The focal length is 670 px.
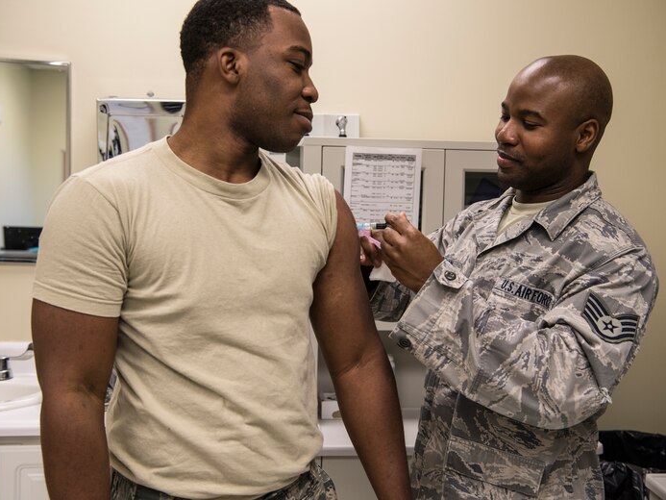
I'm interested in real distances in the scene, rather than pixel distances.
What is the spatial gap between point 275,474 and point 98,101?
183 centimetres

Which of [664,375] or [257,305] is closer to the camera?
[257,305]

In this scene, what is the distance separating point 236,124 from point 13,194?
1.71 metres

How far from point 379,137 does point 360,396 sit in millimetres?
1472

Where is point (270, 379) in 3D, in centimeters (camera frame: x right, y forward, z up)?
(-10, 112, -22)

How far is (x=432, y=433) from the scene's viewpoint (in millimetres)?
1522

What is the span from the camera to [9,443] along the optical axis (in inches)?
82.0

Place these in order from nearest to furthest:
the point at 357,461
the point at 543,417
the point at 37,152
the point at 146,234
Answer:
1. the point at 146,234
2. the point at 543,417
3. the point at 357,461
4. the point at 37,152

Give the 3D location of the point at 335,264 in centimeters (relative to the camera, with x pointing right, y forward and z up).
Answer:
(1, 132, -3)

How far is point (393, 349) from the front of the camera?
2.42m

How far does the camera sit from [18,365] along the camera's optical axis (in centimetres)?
255

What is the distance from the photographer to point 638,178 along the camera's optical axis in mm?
2644

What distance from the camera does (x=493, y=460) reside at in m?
1.39

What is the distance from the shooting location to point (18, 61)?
250cm

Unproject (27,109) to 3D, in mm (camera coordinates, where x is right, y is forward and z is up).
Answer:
(-1148, 2538, 529)

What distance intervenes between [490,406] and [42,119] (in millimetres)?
2028

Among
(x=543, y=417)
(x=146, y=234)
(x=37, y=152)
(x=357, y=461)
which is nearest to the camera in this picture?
(x=146, y=234)

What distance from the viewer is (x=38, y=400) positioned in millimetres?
2325

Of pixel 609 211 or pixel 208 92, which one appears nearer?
pixel 208 92

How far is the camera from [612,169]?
2.64 metres

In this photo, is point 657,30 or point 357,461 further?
point 657,30

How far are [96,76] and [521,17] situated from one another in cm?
165

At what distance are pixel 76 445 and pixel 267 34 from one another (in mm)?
739
